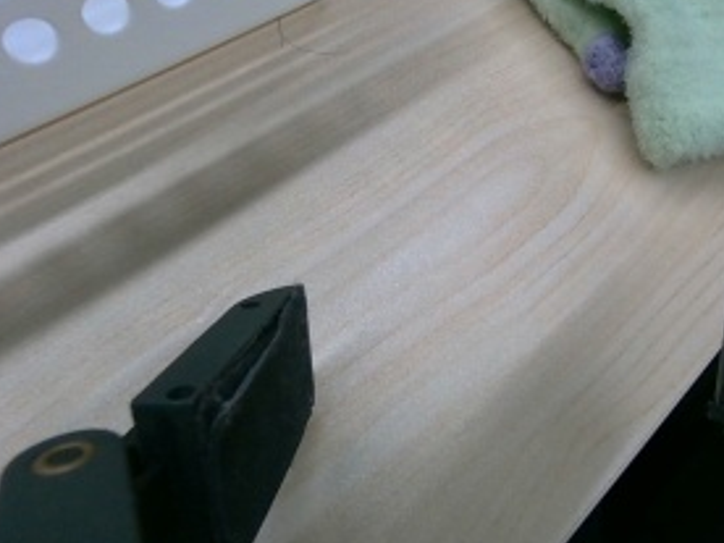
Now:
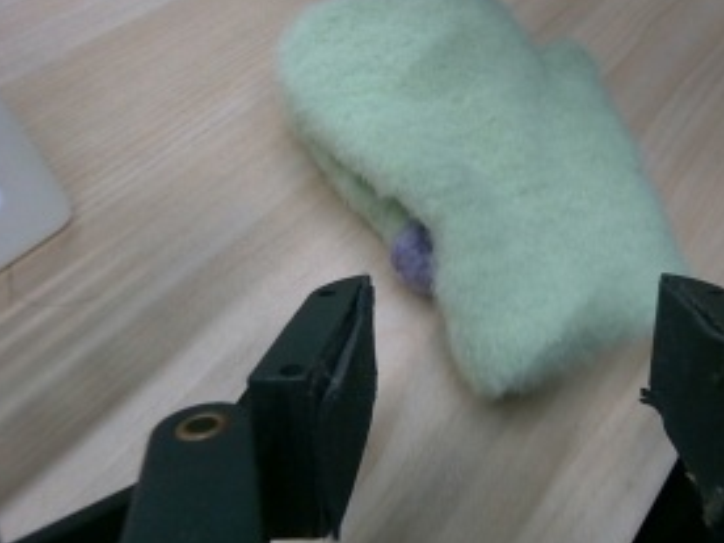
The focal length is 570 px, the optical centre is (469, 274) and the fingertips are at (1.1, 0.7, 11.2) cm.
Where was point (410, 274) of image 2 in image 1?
[603, 69]
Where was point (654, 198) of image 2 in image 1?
out of view
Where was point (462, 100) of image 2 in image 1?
out of view
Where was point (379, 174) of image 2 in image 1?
out of view
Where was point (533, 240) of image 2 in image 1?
[711, 50]
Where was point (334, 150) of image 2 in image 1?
out of view
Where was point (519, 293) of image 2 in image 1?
[701, 82]
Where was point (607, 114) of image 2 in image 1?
out of view
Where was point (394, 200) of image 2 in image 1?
[603, 3]
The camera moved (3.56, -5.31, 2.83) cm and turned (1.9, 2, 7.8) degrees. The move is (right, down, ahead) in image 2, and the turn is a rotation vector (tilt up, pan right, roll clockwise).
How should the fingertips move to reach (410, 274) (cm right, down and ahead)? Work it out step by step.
In image 1: (603, 69)
Lens distortion: small
Corrected for the turn = (603, 69) rotated by (-1.9, -2, -7.8) degrees = (554, 77)
Parallax in y = 77 − 274 = -197 px
Pixels from centre = 77 − 274 = -197 px
Depth = (focal length × move down − pixels from centre × move ahead) ÷ parallax = (570 × (-5.31) − (-197) × 2.83) ÷ (-197) = (-3026.7 − (-557.51)) ÷ (-197) = -2469.19 ÷ (-197) = 12.5 cm
Right of the camera = (x − centre x) × depth ÷ focal length = (410 − 469) × 12.5 ÷ 570 = -1.3 cm
Down from the camera = (y − centre y) × depth ÷ focal length = (274 − 274) × 12.5 ÷ 570 = 0.0 cm
Offset = (right, down, depth) − fingertips = (-1.3, 0.0, 12.5) − (1.1, 0.7, 11.2) = (-2.4, -0.7, 1.3) cm
Would closing now pinch that exact spot? maybe
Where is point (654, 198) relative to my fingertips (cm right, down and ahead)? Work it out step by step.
In image 1: out of view, so can't triangulate
Estimated depth ≈ 13.7 cm
Right of the camera = (x − centre x) × depth ÷ focal length = (654 − 469) × 13.7 ÷ 570 = 4.4 cm
Down from the camera = (y − centre y) × depth ÷ focal length = (198 − 274) × 13.7 ÷ 570 = -1.8 cm
Offset = (right, down, depth) − fingertips = (4.4, -1.8, 13.7) − (1.1, 0.7, 11.2) = (3.3, -2.5, 2.5) cm
Would closing now pinch that exact spot? no
